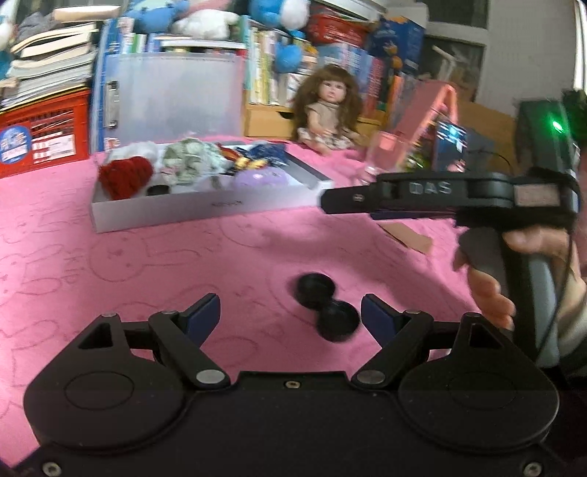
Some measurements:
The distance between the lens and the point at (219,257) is 10 inches.
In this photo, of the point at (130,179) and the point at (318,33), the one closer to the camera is the point at (130,179).
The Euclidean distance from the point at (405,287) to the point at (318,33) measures 31 inches.
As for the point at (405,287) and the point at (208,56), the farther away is the point at (208,56).
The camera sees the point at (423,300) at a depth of 9 inches.
